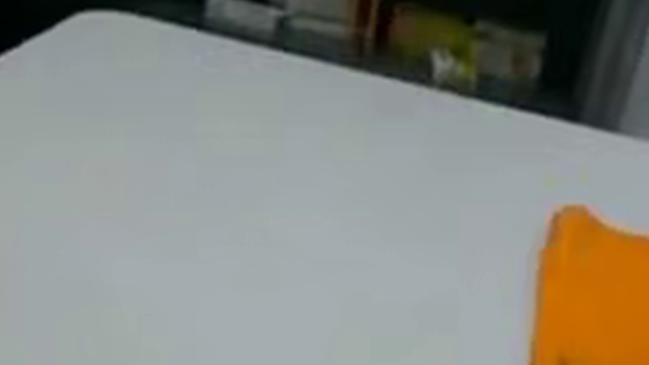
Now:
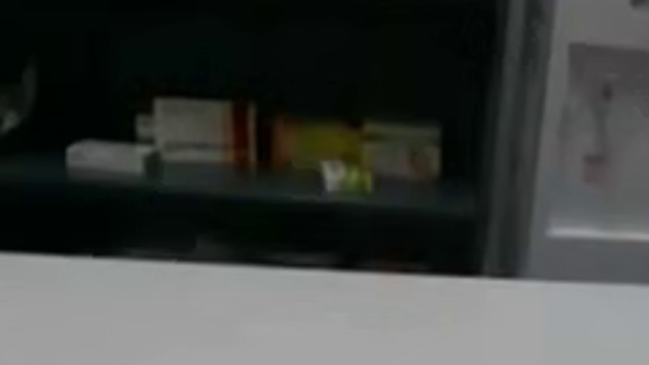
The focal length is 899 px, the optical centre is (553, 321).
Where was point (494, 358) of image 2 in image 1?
[597, 181]
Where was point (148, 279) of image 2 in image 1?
[336, 79]
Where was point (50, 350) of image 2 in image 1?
[270, 110]
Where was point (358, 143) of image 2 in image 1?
[469, 39]
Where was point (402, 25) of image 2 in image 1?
out of view
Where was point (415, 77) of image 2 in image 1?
out of view
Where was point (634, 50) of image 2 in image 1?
out of view
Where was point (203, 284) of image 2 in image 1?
[377, 91]
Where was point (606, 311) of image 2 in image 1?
out of view
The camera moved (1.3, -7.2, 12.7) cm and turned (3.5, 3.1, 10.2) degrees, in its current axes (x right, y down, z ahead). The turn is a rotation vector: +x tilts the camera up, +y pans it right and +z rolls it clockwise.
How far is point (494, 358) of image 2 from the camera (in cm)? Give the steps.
Match in image 1: (597, 181)
Lens distortion: small
With the camera's turn undone = (597, 181) rotated by (-3.5, -3.1, -10.2) degrees = (528, 235)
Shift in y = 235 − 358 = -123 px
Pixels from centre = 235 − 321 = -86 px
Depth = (focal length × move down − pixels from centre × move ahead) / shift = (899 × (-7.2) − (-86) × 12.7) / (-123) = (-6472.8 − (-1092.2)) / (-123) = -5380.6 / (-123) = 43.7 cm
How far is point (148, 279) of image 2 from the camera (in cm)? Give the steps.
Match in image 1: (336, 79)
Lens distortion: small
With the camera's turn undone = (336, 79) rotated by (-3.5, -3.1, -10.2) degrees = (252, 180)
Shift in x = 252 − 148 = 104 px
Pixels from centre = 252 − 553 = -301 px
Depth = (focal length × move right − pixels from centre × move ahead) / shift = (899 × 1.3 − (-301) × 12.7) / 104 = (1168.7 − (-3822.7)) / 104 = 4991.4 / 104 = 48.0 cm
